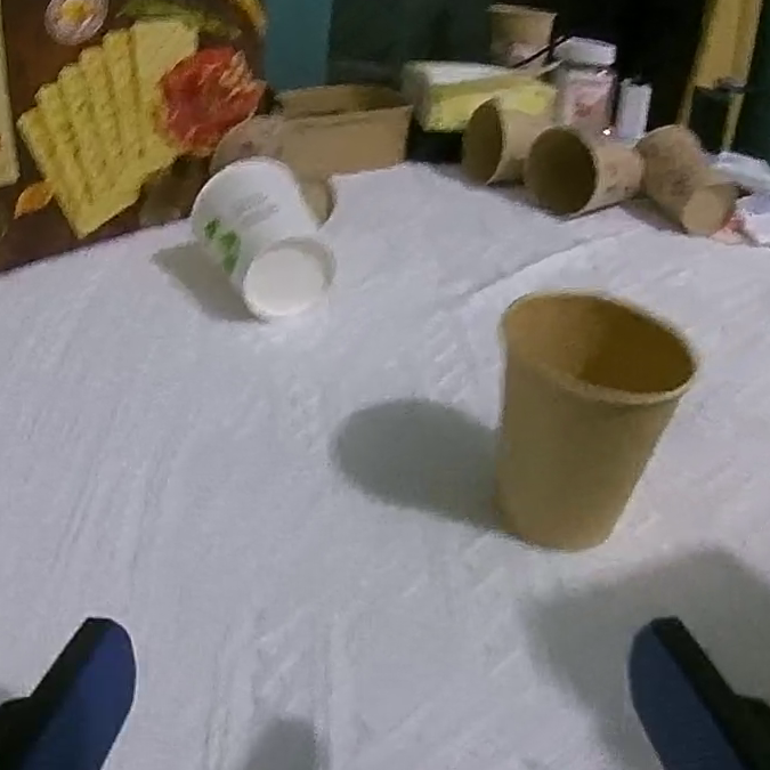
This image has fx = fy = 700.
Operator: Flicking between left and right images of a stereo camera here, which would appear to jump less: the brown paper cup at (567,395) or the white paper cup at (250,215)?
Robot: the white paper cup
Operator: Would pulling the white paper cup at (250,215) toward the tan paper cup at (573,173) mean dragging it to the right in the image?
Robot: yes
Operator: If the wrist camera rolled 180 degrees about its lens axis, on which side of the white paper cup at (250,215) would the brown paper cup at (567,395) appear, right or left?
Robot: left
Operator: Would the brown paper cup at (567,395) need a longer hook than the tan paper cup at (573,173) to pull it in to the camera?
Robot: no
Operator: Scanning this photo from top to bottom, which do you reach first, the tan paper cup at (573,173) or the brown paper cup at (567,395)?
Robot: the tan paper cup
